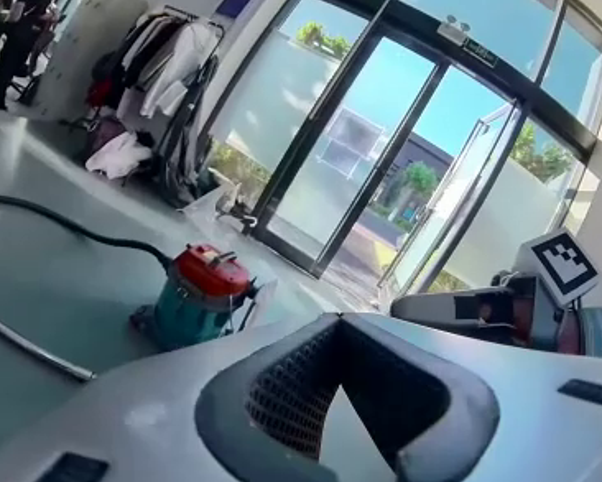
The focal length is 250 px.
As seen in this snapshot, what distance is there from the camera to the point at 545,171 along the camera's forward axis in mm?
1692

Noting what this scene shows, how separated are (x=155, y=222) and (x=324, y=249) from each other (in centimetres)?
142.1

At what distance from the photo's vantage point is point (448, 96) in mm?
1808

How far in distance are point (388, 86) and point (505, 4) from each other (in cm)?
171.1

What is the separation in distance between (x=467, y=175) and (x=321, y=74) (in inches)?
68.00

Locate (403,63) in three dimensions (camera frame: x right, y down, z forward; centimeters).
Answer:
(92.8, -162.1, 178.2)

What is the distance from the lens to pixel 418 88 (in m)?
1.809

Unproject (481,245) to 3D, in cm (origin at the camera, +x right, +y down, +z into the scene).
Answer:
(167.3, 10.6, 199.3)

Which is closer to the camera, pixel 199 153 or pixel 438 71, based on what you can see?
pixel 438 71

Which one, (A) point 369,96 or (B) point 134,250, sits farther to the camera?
(A) point 369,96

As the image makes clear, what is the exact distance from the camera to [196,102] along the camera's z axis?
5.789 feet

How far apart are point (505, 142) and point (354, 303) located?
208.2 cm

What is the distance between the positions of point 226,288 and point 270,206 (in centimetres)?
153.8

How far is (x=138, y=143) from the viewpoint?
190.1cm

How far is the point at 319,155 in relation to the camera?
85.01 inches

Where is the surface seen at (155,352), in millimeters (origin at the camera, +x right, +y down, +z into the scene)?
(-582, 461, 931)

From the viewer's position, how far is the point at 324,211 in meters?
2.258

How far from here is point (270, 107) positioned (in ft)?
7.172

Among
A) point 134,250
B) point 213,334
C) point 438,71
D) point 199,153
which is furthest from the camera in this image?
point 199,153

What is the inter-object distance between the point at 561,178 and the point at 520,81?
1.092 metres

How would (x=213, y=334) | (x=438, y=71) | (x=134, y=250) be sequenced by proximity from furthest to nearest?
1. (x=438, y=71)
2. (x=134, y=250)
3. (x=213, y=334)

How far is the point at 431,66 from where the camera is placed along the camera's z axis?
1.726m

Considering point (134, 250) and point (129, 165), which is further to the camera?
point (129, 165)
